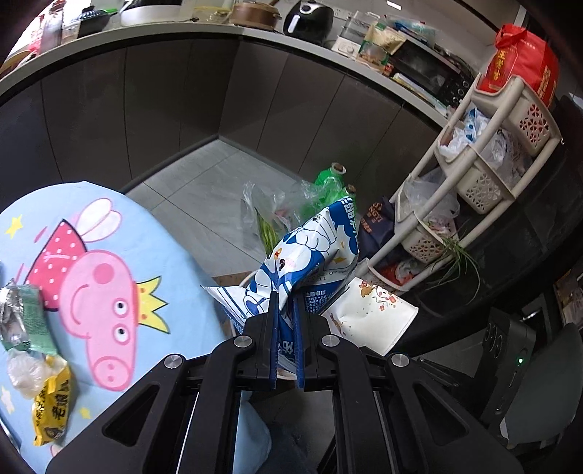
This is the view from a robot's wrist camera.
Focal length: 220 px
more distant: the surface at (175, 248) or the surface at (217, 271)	the surface at (217, 271)
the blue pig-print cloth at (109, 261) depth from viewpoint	199 mm
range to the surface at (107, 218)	225 mm
